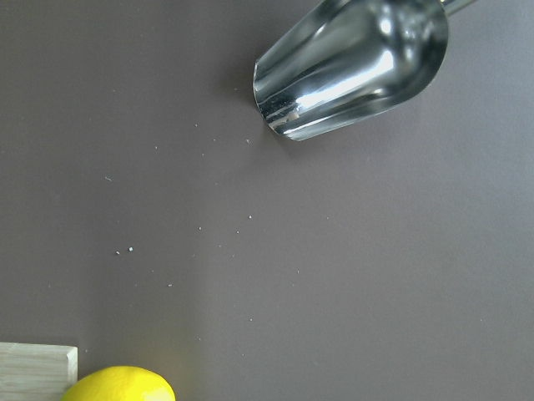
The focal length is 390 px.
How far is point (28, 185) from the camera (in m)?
0.319
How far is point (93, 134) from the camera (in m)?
0.319
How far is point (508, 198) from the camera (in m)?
0.333
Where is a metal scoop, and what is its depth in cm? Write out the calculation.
Pixel: (356, 58)
Edge pixels: (254, 90), (447, 24)
Size in the image = √((447 − 254)² + (90 − 24)²) = 204 px
Real size ≈ 15.0 cm
Depth = focal length × real size / size in the image = 390 × 15.0 / 204 = 28.7 cm
